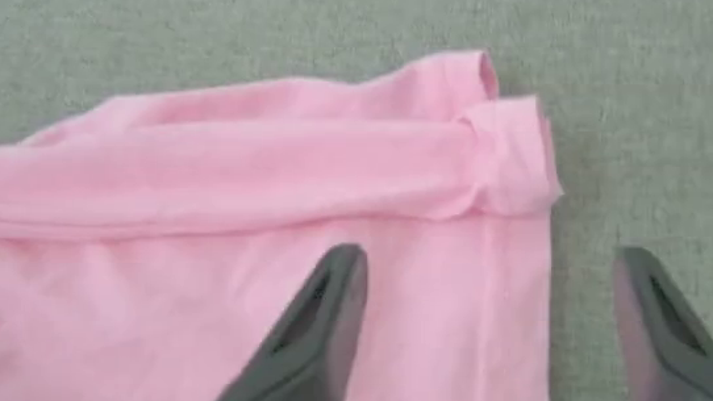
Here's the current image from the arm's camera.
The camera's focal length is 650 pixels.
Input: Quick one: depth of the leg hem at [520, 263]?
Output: approx. 6.3 inches
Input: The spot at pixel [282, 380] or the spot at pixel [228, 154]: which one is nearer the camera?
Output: the spot at pixel [282, 380]
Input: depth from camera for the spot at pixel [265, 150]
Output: approx. 7.2 inches
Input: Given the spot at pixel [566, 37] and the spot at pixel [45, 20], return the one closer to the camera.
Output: the spot at pixel [566, 37]
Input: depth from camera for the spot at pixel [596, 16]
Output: approx. 7.9 inches
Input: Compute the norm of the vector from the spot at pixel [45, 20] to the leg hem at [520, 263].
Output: approx. 8.5 inches
